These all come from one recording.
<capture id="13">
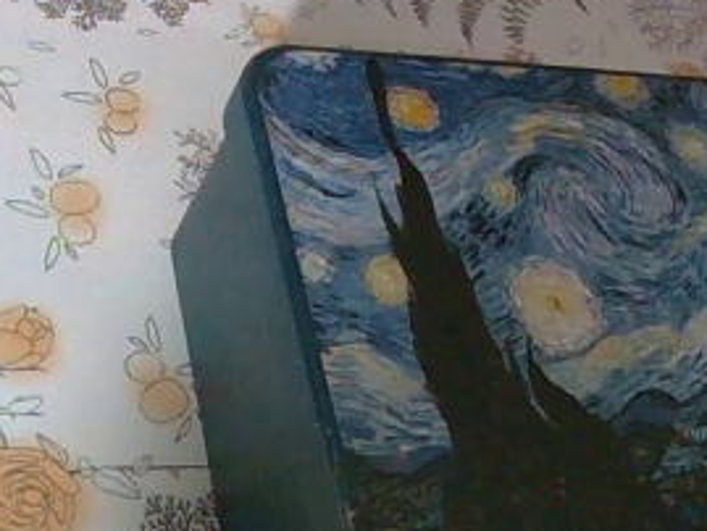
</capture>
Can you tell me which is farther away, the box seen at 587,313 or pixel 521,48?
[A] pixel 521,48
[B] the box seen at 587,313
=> A
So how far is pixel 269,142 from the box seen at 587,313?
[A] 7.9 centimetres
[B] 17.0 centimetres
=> A
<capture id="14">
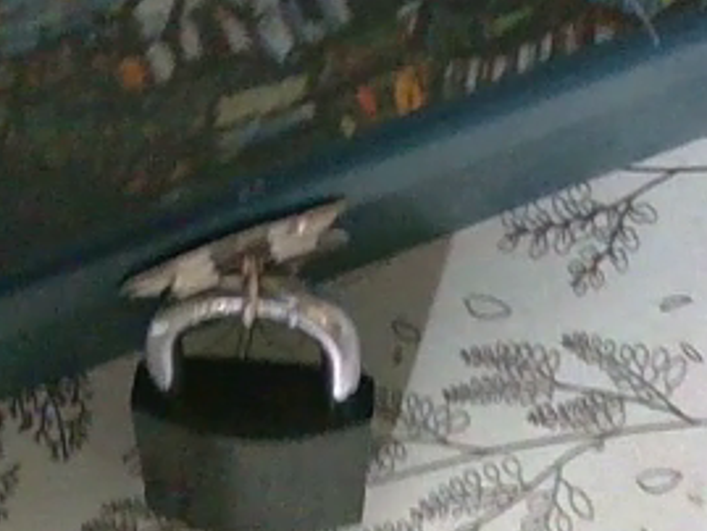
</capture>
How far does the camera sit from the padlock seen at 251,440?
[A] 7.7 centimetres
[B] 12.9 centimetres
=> B
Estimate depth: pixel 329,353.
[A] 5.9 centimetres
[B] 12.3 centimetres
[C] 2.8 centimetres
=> B
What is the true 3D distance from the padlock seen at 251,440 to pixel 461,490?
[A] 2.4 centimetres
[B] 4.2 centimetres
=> B
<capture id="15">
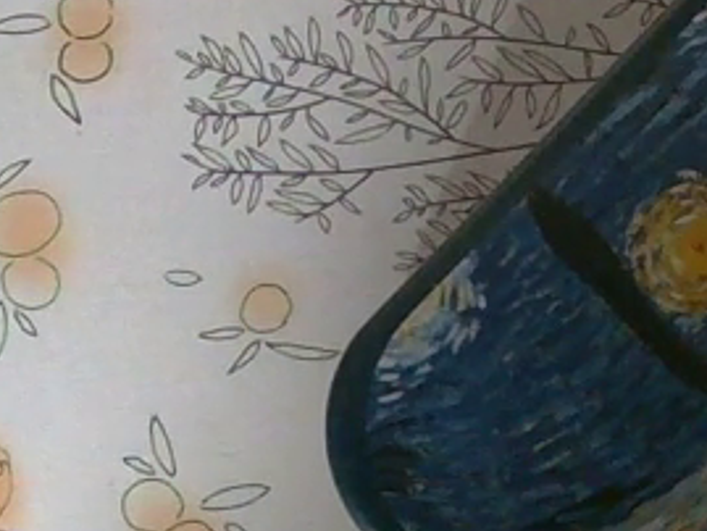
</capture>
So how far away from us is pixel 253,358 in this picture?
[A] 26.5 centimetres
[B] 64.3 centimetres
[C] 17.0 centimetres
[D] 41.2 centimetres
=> C
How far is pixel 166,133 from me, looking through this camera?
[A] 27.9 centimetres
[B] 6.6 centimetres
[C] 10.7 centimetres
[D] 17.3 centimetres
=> D
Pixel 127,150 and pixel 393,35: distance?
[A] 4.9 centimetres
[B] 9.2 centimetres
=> A
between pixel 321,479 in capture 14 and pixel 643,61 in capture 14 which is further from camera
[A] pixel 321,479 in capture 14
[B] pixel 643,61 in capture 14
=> A
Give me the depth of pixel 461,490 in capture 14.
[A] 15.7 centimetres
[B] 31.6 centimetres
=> A
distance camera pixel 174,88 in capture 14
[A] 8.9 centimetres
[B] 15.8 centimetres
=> A
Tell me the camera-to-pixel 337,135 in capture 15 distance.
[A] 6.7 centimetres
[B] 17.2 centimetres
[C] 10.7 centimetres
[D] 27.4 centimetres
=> B
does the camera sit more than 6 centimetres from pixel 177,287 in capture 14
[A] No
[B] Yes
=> B
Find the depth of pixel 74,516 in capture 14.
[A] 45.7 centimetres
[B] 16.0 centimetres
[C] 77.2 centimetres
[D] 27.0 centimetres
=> B
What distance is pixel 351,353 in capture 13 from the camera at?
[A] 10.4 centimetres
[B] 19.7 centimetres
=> B
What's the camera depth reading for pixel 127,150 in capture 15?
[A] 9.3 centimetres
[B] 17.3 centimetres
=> B
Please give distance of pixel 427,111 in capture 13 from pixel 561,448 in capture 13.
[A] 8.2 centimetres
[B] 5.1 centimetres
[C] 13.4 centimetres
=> A
